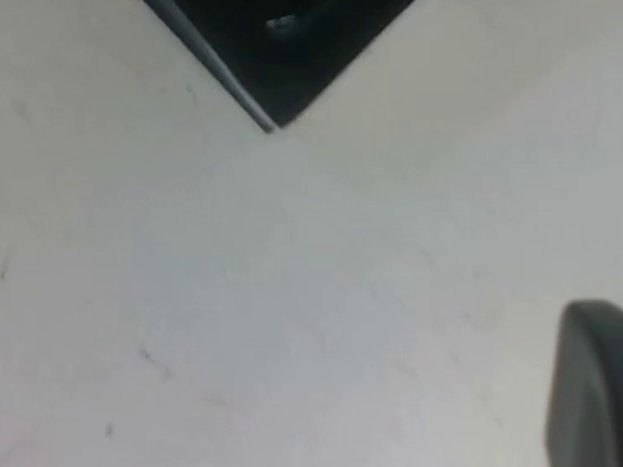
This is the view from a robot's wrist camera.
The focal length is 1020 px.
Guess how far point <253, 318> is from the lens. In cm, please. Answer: 30.2 cm
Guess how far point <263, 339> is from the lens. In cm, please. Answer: 30.1 cm
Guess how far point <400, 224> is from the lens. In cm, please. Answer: 30.2 cm
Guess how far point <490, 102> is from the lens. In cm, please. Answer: 30.3 cm
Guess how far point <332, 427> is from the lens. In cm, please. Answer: 30.5 cm
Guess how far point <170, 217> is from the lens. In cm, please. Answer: 29.9 cm
